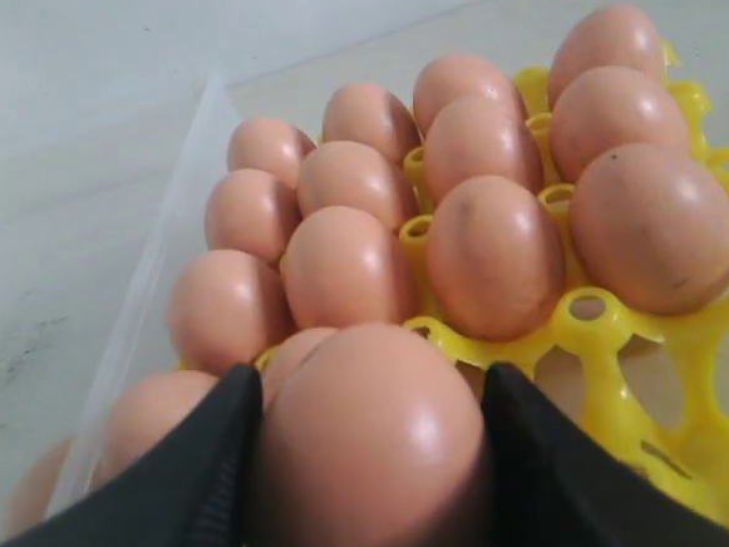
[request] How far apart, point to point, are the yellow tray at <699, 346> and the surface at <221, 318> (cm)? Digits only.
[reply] 14.2
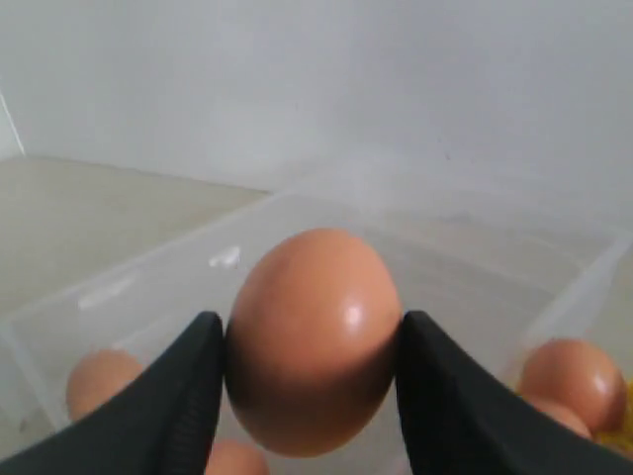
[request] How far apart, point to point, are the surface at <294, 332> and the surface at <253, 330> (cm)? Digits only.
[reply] 1.0
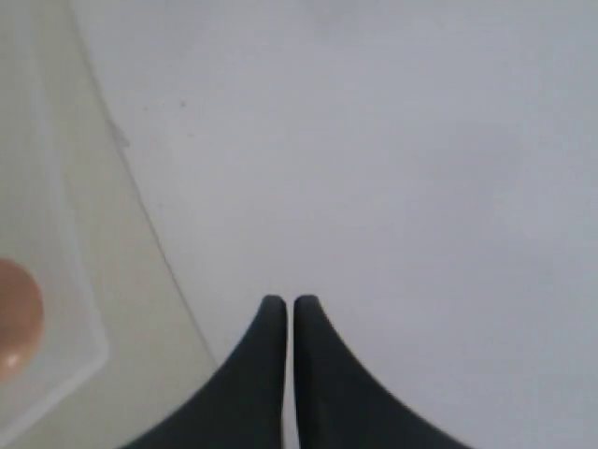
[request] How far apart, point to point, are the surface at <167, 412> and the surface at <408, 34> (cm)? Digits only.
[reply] 31.8
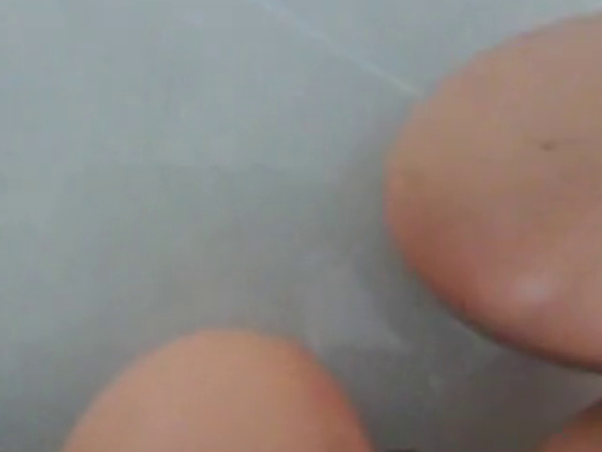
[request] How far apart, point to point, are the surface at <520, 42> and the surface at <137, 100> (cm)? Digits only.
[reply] 5.5
